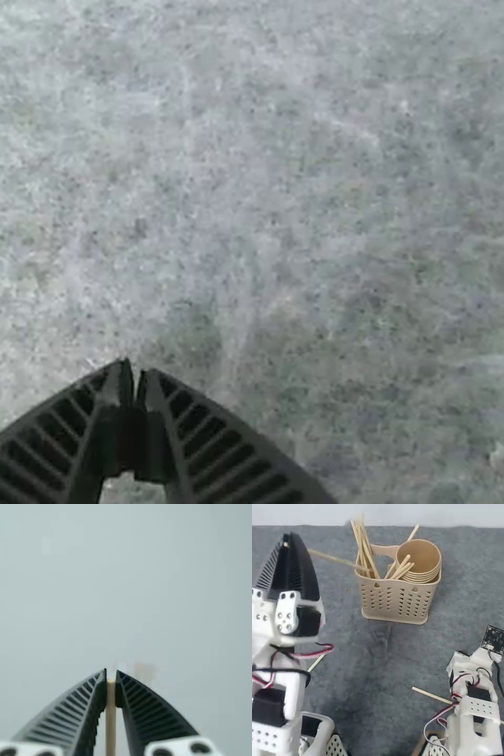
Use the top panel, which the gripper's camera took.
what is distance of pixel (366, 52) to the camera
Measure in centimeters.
approximately 16 centimeters

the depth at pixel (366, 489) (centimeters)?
approximately 13 centimeters

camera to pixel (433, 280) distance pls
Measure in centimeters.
approximately 14 centimeters

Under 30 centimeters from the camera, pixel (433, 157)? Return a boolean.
true

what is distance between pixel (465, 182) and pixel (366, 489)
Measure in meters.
approximately 0.06 meters

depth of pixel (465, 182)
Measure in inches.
approximately 6 inches

